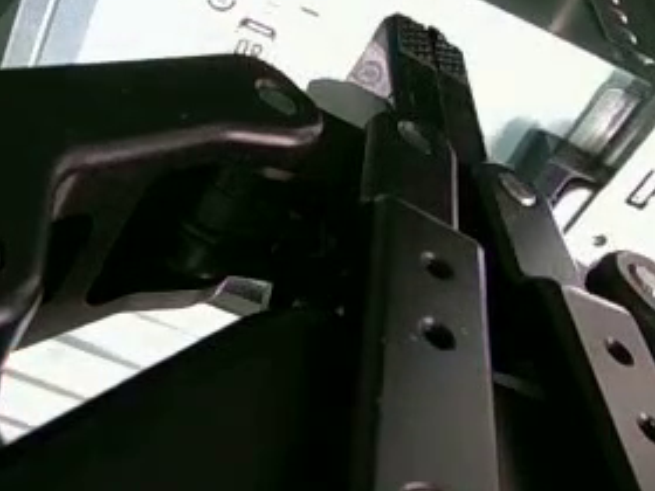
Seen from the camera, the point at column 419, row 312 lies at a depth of 9 centimetres.
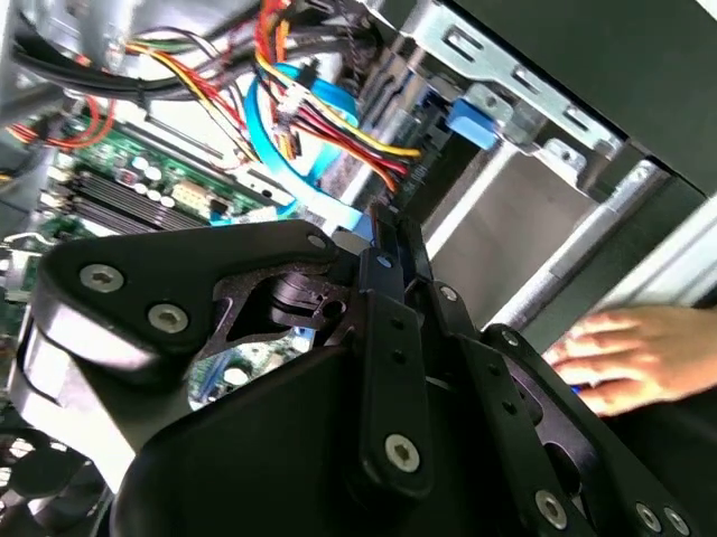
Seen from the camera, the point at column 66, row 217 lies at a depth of 31 centimetres.
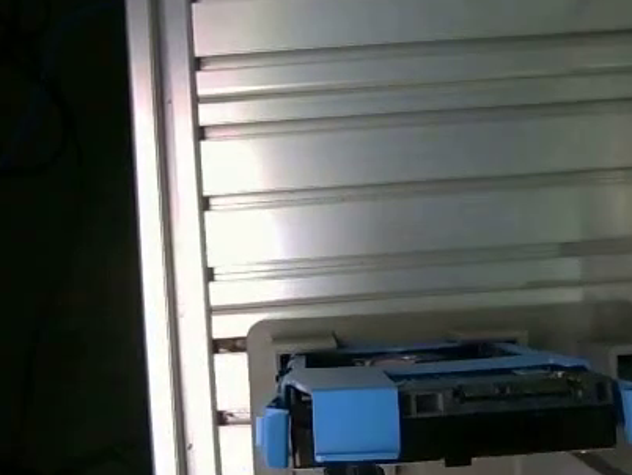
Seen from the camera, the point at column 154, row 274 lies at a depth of 34 centimetres.
